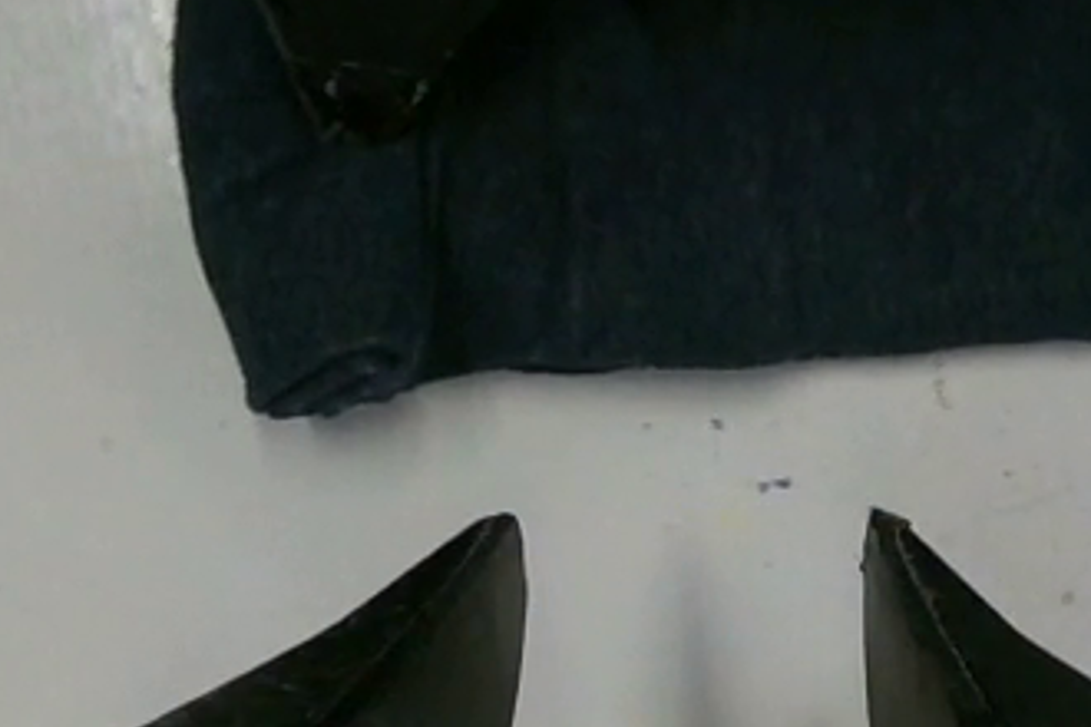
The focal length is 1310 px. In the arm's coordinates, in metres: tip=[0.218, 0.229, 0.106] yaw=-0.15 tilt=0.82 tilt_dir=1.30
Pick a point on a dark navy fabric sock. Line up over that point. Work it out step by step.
Dark navy fabric sock: pixel (910, 130)
Where the gripper would land: (647, 455)
Error right in the picture ~ 0.047 m
Error up in the picture ~ 0.061 m
Picture right, in the arm's axes = (cos(yaw), sin(yaw)) = (cos(-0.15), sin(-0.15)) = (0.989, -0.149)
Picture up, in the arm's axes = (-sin(yaw), cos(yaw)) = (0.149, 0.989)
Move = error right * picture right + error up * picture up = 0.047 * (0.989, -0.149) + 0.061 * (0.149, 0.989) = (0.056, 0.053) m
Goal = tip + move = (0.218, 0.229) + (0.056, 0.053) = (0.274, 0.282) m
Length of the move = sqrt(0.056**2 + 0.053**2) = 0.077 m
Lined up already (within 0.02 m)? 0.077 >= 0.02, so no
